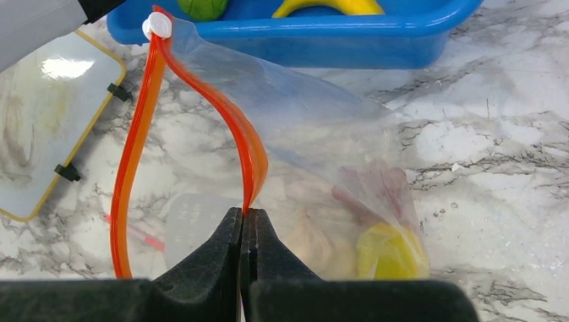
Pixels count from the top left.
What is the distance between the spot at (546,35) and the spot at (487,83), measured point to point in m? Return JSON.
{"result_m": 0.067}
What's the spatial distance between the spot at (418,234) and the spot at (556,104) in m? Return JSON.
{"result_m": 0.170}
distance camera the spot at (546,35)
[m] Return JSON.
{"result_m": 0.362}
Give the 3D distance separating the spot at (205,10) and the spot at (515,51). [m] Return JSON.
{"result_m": 0.360}
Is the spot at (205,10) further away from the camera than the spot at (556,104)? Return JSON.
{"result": true}
